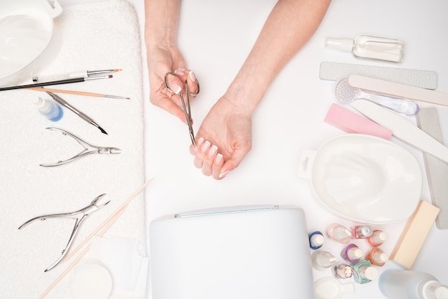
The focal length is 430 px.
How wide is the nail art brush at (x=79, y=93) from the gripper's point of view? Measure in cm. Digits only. 0.5
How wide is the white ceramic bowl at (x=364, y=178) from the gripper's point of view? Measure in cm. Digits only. 12.2
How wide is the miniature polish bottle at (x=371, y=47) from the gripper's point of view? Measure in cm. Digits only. 3.3
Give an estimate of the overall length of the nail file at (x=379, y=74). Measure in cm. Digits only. 17.8
